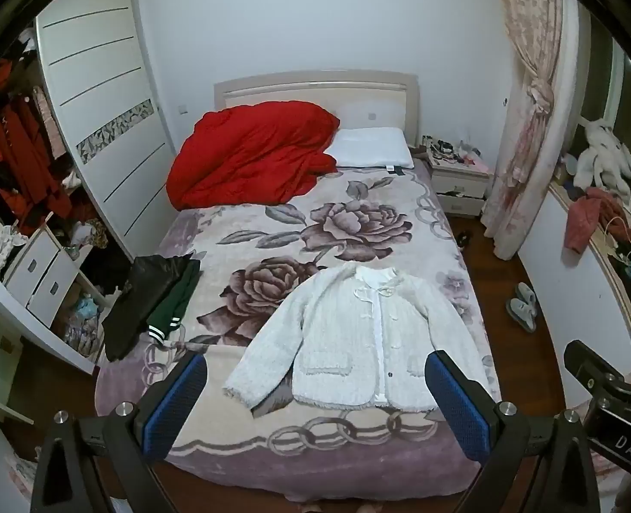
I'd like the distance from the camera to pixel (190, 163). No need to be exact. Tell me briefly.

The camera is separated from pixel (190, 163) by 137 centimetres.

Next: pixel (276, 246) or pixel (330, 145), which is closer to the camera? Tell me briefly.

Comparing pixel (276, 246) with pixel (330, 145), the nearer to the camera is pixel (276, 246).

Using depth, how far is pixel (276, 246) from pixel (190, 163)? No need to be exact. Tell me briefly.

The Euclidean distance from pixel (276, 246) to pixel (190, 163) measures 78 centimetres.

